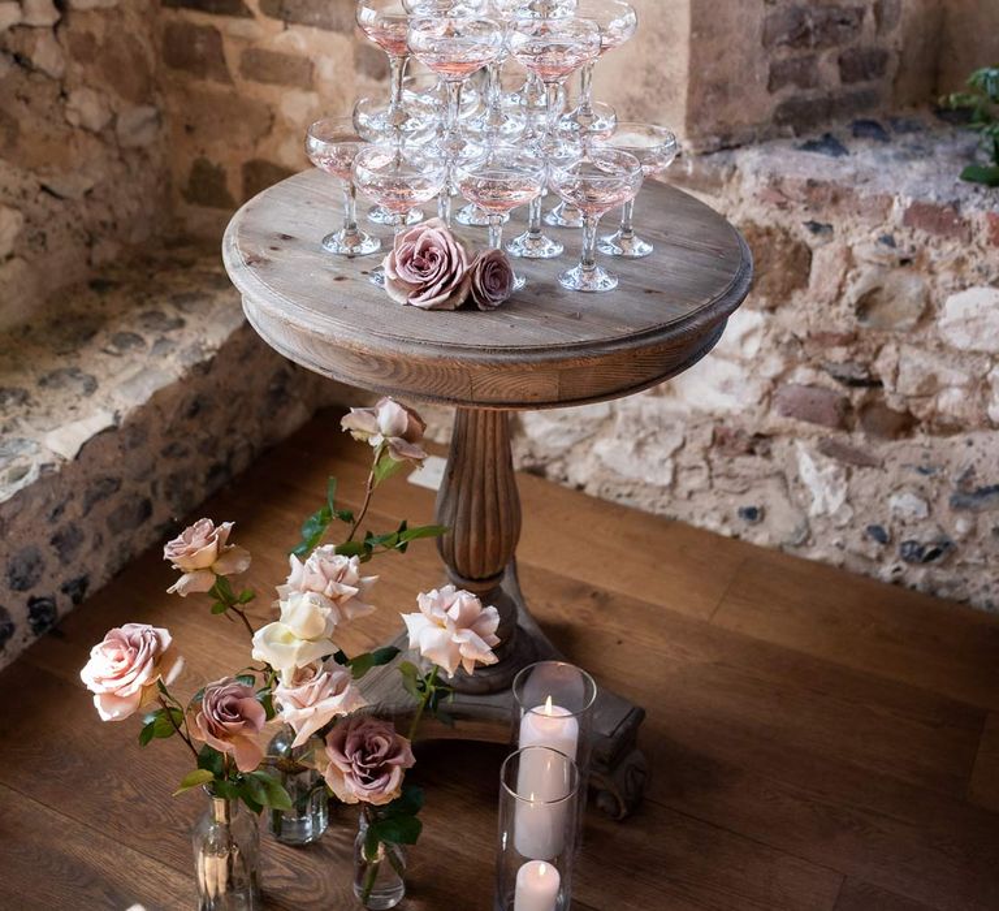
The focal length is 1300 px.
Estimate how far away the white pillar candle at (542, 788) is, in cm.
169.7
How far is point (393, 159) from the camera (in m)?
1.967
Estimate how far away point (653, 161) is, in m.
1.928
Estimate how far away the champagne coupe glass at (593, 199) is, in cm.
174.2
